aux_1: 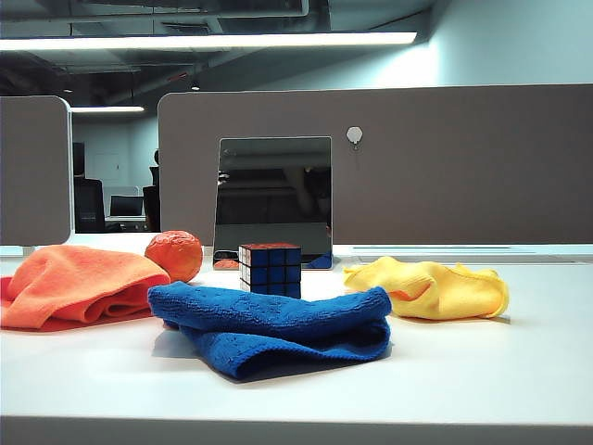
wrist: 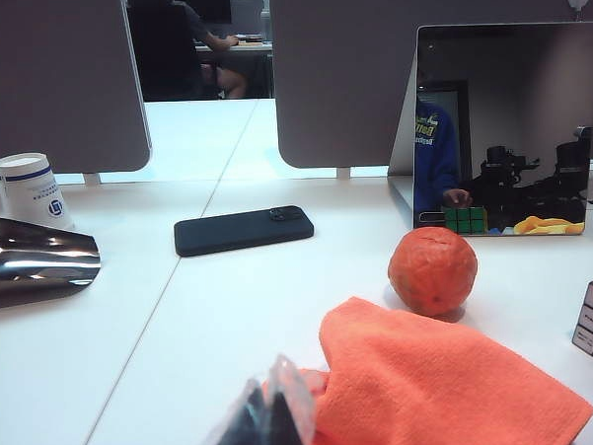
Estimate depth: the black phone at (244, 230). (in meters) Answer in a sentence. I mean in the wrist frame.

Looking through the camera, the black phone at (244, 230) is about 0.534 m away.

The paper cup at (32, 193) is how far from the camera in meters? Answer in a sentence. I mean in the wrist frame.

The distance from the camera to the paper cup at (32, 193) is 0.520 m.

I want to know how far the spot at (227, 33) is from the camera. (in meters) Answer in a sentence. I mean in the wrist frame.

The camera's distance to the spot at (227, 33) comes out to 3.735 m.

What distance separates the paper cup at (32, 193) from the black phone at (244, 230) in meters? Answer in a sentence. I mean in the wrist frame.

Going straight from the paper cup at (32, 193) to the black phone at (244, 230) covers 0.242 m.

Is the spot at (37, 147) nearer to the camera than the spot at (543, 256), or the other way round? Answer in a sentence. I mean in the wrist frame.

Between the spot at (37, 147) and the spot at (543, 256), the nearer to the camera turns out to be the spot at (543, 256).

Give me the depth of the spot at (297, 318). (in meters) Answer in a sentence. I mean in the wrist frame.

The camera sees the spot at (297, 318) at a depth of 0.391 m.

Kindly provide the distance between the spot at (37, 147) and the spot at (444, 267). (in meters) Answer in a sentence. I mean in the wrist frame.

The actual distance between the spot at (37, 147) and the spot at (444, 267) is close to 0.627 m.

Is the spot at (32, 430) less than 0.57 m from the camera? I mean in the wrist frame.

yes

